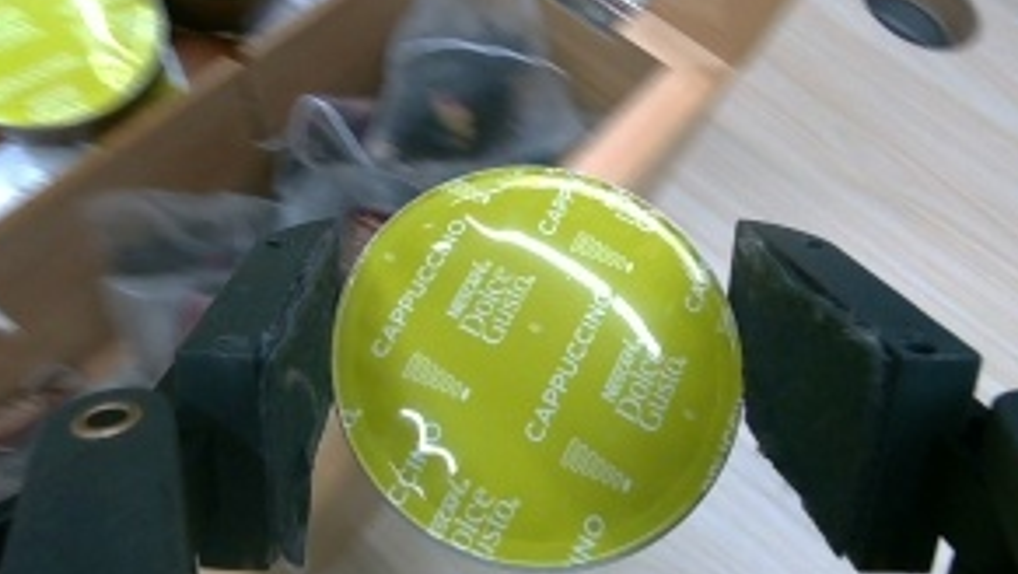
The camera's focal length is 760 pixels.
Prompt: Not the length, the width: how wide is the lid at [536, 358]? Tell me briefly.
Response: Best guess: 1.8 in.

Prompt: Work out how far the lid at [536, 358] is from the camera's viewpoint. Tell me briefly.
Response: Somewhere near 3.3 in.

